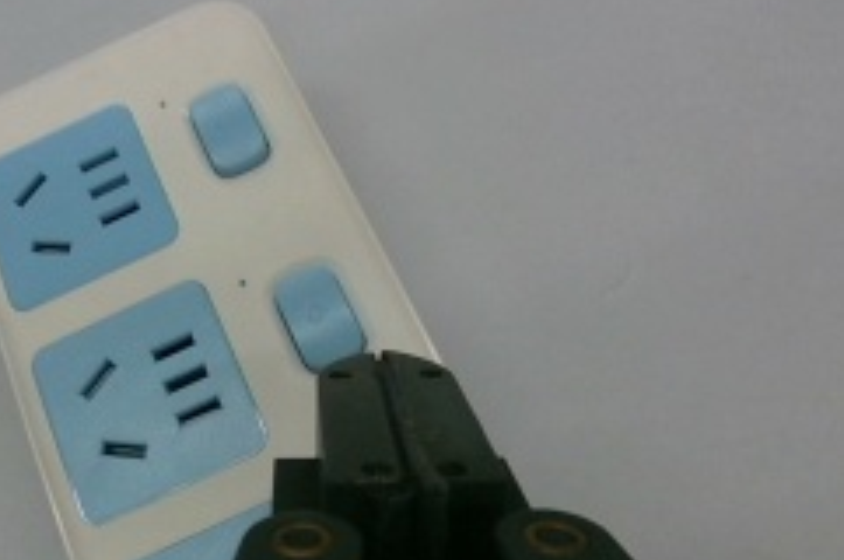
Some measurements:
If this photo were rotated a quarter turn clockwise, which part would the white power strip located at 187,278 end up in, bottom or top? top
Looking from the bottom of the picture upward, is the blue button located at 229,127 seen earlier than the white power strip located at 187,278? no
